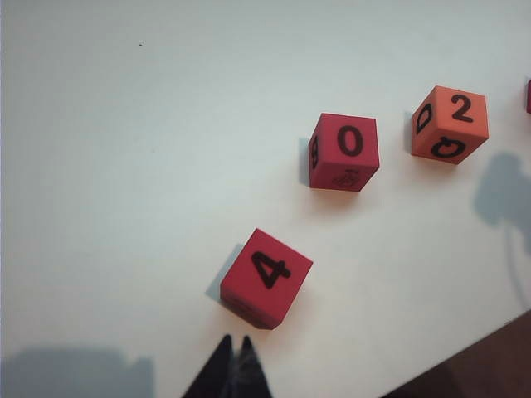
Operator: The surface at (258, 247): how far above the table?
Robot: approximately 5.0 centimetres
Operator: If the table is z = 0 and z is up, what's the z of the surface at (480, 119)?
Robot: approximately 5.0 centimetres
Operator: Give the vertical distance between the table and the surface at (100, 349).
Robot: approximately 0.0 centimetres
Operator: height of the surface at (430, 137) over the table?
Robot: approximately 3.4 centimetres
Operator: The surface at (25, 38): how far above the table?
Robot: approximately 0.0 centimetres
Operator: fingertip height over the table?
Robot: approximately 21.4 centimetres
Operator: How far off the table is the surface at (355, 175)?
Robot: approximately 3.2 centimetres
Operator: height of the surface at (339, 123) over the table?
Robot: approximately 5.0 centimetres
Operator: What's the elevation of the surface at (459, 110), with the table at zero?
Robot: approximately 5.0 centimetres
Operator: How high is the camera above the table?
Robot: approximately 31.7 centimetres
